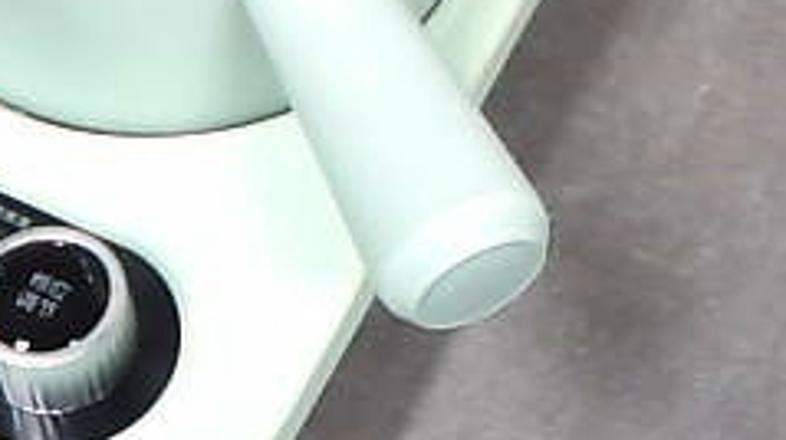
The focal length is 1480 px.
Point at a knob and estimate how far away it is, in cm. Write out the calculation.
Position in the image: (47, 293)
Edges: (26, 230), (77, 410)
Size in the image = √((77 − 26)² + (410 − 230)²) = 187 px
Real size ≈ 3.8 cm
Depth = focal length × real size ÷ size in the image = 1480 × 3.8 ÷ 187 = 30.1 cm
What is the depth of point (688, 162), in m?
0.392
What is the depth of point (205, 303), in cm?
31.3
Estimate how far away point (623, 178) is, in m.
0.390
